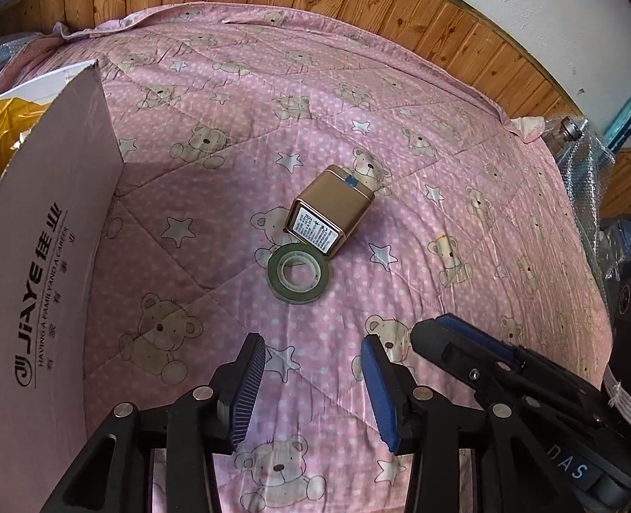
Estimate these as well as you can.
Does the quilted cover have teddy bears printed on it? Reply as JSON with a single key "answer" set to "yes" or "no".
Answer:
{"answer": "yes"}
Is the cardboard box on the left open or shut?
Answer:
The box is open at the top, with something shiny and yellow visible inside.
Please report the distance between the lens and the small gold metal tin seen at (328, 212). Use cm. Roughly is fine. Don't use digits.
Answer:
Twenty centimetres.
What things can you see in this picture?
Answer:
I can see a small gold-brown tin, a roll of green tape, a white printed box, a pink quilted cover with bears and stars, black gripper parts, some bubble wrap and wooden panelling.
